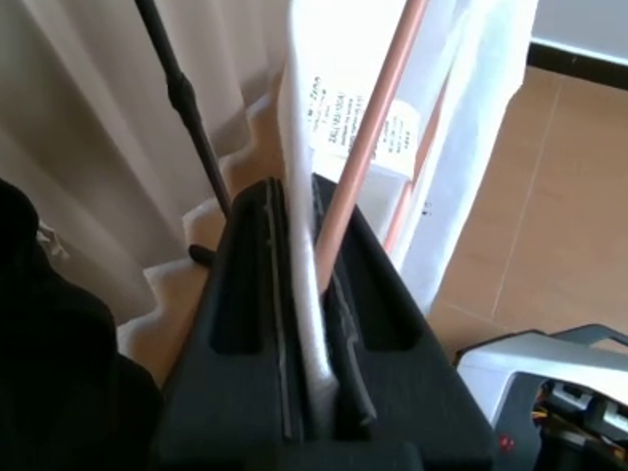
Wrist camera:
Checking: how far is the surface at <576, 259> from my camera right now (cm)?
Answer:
138cm
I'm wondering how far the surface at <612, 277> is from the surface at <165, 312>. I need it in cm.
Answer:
113cm
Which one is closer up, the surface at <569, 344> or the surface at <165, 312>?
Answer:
The surface at <569, 344>
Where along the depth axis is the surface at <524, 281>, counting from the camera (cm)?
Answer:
136cm
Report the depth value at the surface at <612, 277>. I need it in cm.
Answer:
135cm
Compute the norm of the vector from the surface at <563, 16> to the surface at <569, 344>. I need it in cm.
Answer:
88cm
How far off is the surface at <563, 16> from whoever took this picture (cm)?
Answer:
143cm
